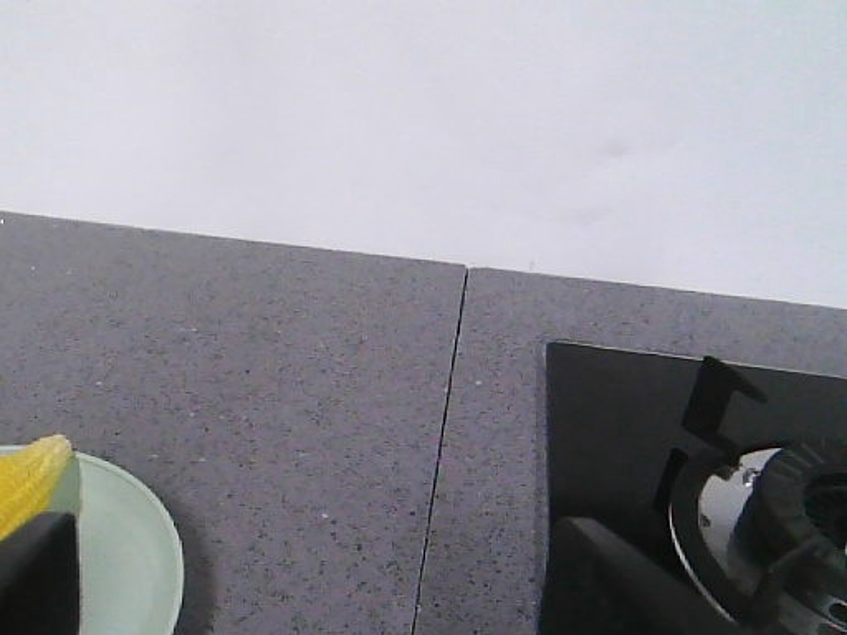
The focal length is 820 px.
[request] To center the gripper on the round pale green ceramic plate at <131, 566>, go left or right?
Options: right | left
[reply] left
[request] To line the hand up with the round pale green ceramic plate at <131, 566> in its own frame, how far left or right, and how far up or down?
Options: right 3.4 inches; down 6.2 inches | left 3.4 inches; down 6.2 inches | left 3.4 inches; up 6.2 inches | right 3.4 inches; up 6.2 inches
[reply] left 3.4 inches; down 6.2 inches
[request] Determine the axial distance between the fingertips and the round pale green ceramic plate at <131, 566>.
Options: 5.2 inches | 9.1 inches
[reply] 9.1 inches
